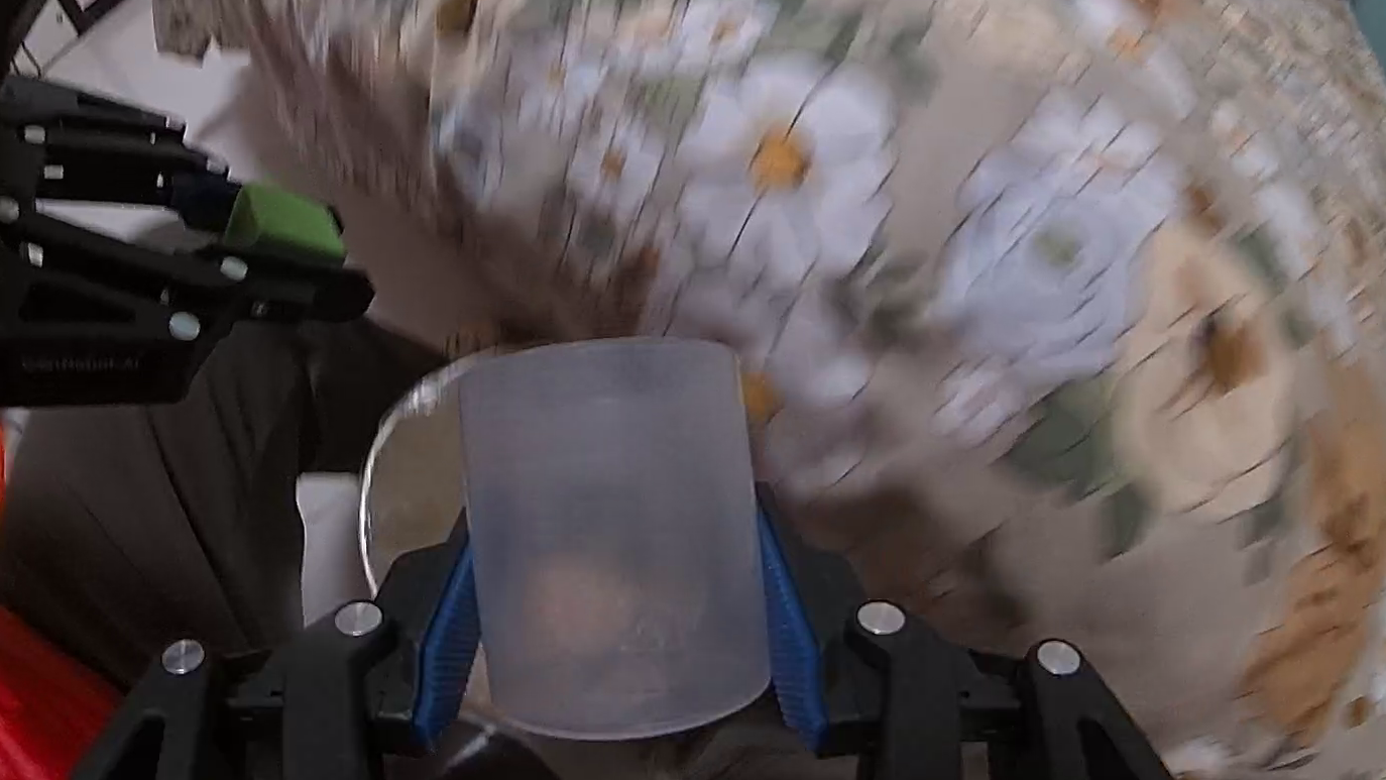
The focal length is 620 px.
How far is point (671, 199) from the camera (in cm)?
20.3
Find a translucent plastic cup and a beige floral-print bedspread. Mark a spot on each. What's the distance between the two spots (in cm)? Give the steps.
Translucent plastic cup: at (605, 459), depth ≈ 9.0 cm
Beige floral-print bedspread: at (1048, 226), depth ≈ 14.9 cm
Offset in the image plane ≈ 13.8 cm
Depth offset = 14.9 - 9.0 = 5.9 cm
Total distance = sqrt(offset in the image plane^2 + depth offset^2) = sqrt(13.8^2 + 5.9^2) = 15.0 cm
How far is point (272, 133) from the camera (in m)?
0.96
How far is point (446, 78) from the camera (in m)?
0.26
